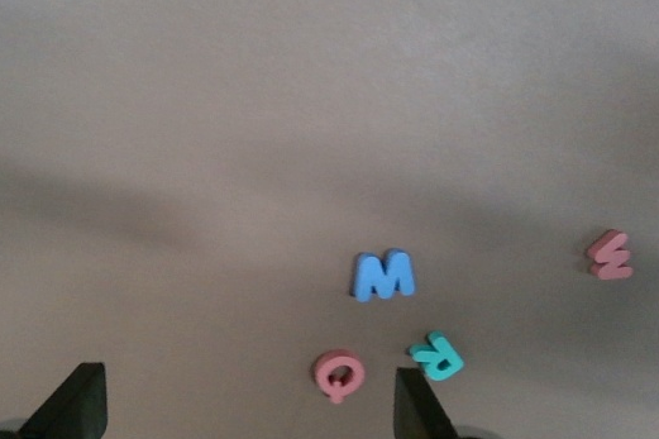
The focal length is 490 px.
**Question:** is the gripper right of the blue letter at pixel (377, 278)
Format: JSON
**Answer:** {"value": false}

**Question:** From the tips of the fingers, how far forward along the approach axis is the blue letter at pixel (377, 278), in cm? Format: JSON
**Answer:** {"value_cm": 14.8}

